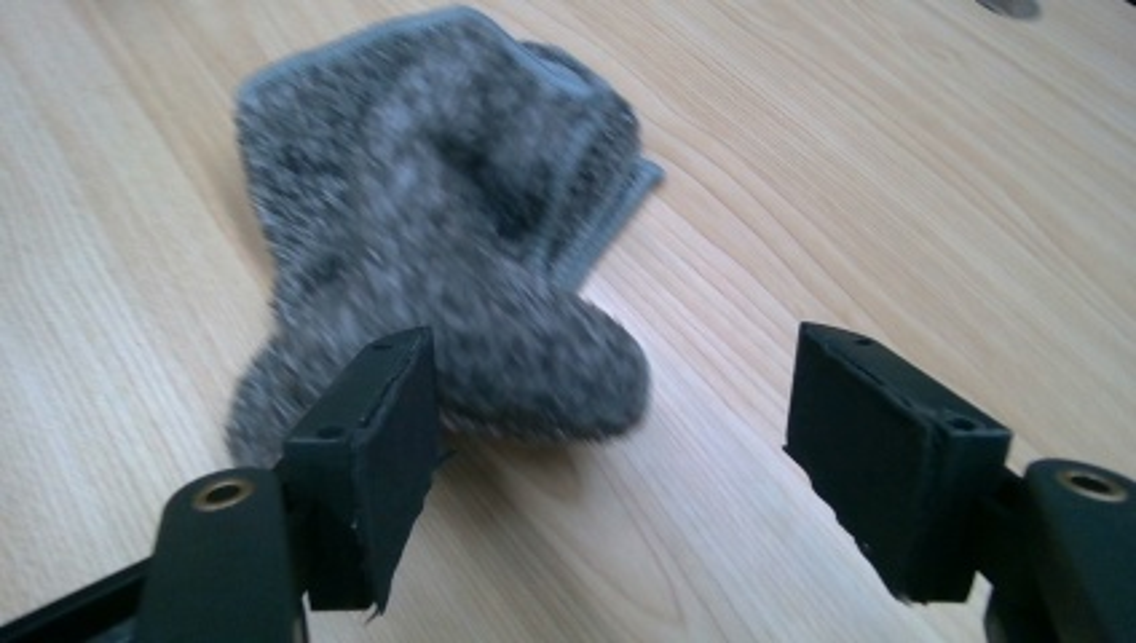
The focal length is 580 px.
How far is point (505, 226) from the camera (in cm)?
18.4
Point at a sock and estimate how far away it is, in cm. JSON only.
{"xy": [443, 242], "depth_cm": 14.0}
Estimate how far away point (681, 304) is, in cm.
19.7
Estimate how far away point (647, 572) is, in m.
0.153
